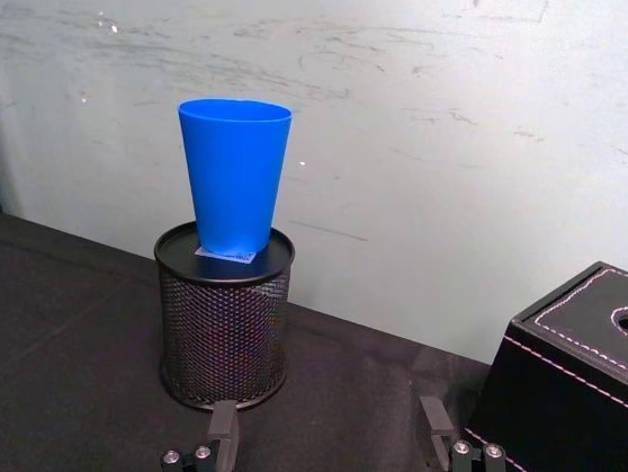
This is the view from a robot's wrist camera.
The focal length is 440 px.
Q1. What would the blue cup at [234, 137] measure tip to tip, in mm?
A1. ~94 mm

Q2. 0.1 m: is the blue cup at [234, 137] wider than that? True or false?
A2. False

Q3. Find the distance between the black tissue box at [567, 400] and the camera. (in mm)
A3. ~216 mm

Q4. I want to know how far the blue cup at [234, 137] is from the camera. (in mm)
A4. ~222 mm

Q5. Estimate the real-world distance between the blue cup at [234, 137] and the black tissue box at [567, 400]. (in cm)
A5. ~21.0 cm

